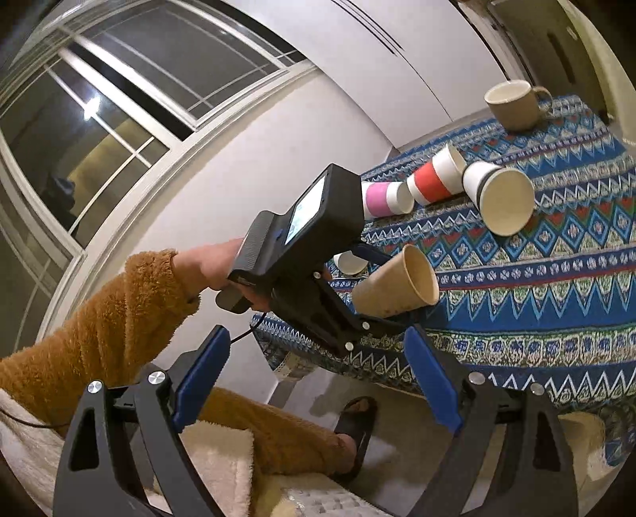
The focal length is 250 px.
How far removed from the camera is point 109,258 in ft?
2.040

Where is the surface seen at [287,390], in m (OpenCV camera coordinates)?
(-0.121, 0.539, 0.945)

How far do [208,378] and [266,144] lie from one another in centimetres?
113.3

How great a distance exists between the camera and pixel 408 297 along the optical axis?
22.9 cm

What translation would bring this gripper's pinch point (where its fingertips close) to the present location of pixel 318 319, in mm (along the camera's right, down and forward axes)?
(2, 11, 79)

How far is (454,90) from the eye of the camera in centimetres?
99.8

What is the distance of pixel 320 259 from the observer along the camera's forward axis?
0.174m

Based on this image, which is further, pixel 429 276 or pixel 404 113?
pixel 404 113

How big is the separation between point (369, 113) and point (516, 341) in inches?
67.99

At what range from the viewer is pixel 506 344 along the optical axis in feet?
0.505

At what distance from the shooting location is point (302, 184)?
1.125 m

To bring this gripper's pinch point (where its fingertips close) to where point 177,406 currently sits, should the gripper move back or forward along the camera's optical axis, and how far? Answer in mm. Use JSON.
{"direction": "back", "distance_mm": 67}

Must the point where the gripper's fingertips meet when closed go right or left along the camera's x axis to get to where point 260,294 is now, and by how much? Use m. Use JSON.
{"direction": "left", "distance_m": 0.049}

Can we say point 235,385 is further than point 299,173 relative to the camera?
No

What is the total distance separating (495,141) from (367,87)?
1.353 m

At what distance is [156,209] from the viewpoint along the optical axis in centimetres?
73.7

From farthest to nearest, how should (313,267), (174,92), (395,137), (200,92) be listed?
(395,137)
(200,92)
(174,92)
(313,267)

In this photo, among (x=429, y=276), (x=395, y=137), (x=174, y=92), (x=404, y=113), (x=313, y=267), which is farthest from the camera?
(x=395, y=137)

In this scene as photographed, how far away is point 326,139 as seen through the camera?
4.095 ft

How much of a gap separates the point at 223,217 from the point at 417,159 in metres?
0.720

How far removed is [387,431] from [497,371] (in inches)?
22.18

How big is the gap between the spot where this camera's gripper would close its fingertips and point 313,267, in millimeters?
62

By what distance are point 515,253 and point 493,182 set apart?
7.8 centimetres

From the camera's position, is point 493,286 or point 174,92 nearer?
point 493,286

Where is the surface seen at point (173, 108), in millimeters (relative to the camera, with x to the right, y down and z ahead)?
(-619, -680, 770)

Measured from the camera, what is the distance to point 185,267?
23.1 centimetres

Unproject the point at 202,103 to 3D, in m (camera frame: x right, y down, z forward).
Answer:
(-0.536, -0.769, 0.886)
